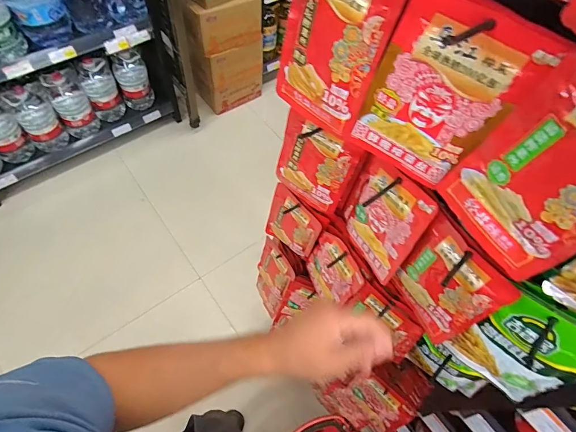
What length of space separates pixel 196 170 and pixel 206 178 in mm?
82

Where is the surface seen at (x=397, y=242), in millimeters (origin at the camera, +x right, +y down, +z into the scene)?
(137, 33, 442)

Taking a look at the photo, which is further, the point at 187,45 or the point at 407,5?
the point at 187,45

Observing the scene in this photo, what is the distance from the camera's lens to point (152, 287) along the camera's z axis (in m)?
2.264

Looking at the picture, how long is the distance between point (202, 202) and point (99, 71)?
912 mm

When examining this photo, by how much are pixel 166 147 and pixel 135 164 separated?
0.619ft

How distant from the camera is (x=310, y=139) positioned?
1.490 feet

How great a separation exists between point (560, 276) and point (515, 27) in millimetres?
210

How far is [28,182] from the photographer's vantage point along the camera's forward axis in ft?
4.972

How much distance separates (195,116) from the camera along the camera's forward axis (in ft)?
5.618

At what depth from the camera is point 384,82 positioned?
1.045ft

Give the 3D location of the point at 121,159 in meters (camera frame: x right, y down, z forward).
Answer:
(-0.879, -0.299, 1.753)

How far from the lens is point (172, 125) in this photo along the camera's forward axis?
5.826ft

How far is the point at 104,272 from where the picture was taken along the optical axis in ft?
6.876

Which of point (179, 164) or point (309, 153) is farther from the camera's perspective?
point (179, 164)

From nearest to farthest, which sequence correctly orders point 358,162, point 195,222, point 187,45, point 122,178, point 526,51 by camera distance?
point 526,51 < point 358,162 < point 187,45 < point 122,178 < point 195,222

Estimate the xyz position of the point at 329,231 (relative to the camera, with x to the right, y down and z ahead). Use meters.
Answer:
(0.069, 0.025, 0.580)

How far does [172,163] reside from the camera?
1905mm

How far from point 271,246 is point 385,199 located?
37.4cm

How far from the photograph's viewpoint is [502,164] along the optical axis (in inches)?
11.66

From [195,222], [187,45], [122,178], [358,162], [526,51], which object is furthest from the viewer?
[195,222]

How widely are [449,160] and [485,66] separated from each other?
9.5cm
